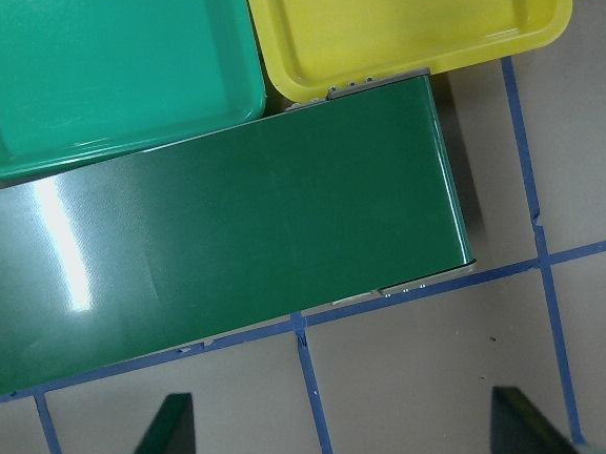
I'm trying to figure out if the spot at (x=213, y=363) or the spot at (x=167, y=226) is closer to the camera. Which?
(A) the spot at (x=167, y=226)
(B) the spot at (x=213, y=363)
(A) the spot at (x=167, y=226)
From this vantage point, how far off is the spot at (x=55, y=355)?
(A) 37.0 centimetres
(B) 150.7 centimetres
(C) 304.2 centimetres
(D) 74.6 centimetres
(A) 37.0 centimetres
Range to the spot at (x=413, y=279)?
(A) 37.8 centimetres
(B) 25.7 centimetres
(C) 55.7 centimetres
(A) 37.8 centimetres
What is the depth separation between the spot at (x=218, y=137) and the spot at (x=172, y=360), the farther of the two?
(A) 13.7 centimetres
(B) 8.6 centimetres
(B) 8.6 centimetres
